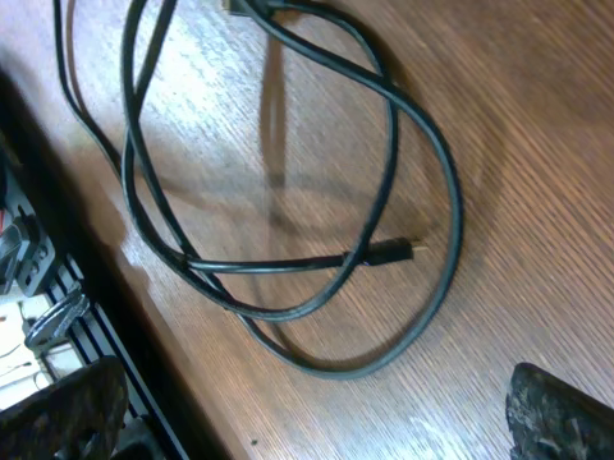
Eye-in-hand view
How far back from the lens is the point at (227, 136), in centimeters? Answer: 23.3 centimeters
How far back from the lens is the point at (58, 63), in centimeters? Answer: 30.2 centimeters
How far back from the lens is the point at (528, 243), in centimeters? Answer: 15.9 centimeters
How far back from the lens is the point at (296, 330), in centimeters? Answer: 22.6 centimeters
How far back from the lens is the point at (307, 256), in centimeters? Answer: 21.6 centimeters
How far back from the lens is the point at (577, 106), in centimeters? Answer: 14.4 centimeters
